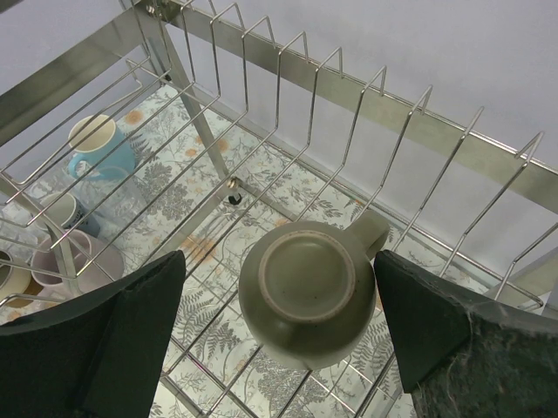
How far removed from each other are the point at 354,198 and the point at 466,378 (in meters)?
0.54

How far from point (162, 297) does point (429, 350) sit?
0.284ft

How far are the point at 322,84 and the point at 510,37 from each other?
0.575ft

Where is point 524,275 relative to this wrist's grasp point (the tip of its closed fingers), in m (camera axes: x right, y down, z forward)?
(0.179, 0.028, 0.099)

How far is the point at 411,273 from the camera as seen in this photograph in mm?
108

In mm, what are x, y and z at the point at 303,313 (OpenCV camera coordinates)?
(8, 37, 125)

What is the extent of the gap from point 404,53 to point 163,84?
59.6cm

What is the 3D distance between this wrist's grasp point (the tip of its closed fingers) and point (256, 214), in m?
0.45

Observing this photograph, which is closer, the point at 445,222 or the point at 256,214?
the point at 445,222

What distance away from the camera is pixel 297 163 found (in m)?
0.64

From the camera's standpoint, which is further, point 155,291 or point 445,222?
point 445,222

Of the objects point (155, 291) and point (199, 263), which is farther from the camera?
point (199, 263)

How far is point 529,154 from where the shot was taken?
18.5 cm

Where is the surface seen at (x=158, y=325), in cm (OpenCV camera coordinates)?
(-4.2, 3.8, 11.4)

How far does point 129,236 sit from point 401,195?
0.47m

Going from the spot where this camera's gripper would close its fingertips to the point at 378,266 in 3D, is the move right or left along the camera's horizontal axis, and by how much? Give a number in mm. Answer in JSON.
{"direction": "right", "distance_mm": 41}

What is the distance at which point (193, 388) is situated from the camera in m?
0.48

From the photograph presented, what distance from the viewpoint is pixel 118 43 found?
0.30 metres

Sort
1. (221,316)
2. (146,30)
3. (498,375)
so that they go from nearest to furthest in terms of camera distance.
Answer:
(498,375) < (146,30) < (221,316)

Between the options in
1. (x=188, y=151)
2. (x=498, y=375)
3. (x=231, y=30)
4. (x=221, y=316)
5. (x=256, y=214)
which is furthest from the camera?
(x=188, y=151)

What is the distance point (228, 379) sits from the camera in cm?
48.0

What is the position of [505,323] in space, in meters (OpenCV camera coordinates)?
(0.044, 0.022, 0.067)

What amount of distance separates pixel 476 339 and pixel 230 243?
0.52m

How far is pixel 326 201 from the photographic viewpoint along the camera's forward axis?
600mm

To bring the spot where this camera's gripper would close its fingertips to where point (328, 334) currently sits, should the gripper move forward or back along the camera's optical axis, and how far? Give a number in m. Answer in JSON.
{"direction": "back", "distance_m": 0.024}

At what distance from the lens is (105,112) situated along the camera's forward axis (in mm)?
738

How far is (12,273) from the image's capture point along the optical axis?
0.49 m
